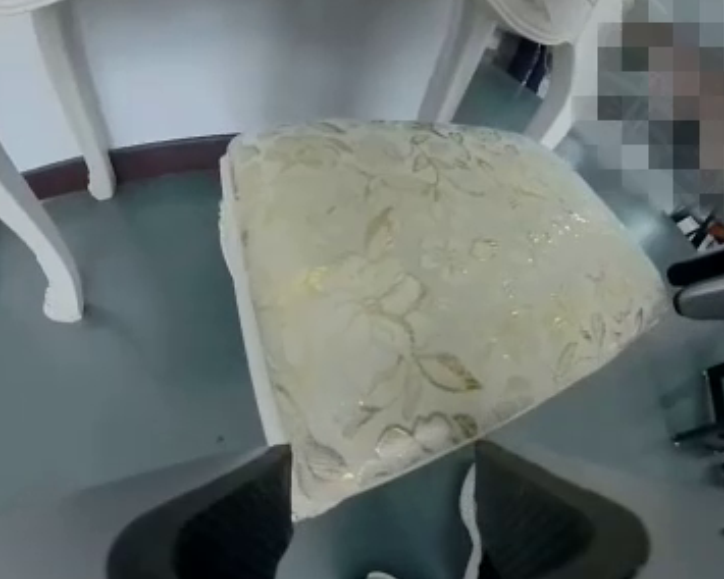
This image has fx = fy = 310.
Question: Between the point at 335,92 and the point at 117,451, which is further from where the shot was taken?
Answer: the point at 335,92

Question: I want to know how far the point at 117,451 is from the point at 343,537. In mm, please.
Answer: about 413 millimeters

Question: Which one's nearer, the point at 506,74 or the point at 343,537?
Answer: the point at 343,537

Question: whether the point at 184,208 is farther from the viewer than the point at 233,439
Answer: yes

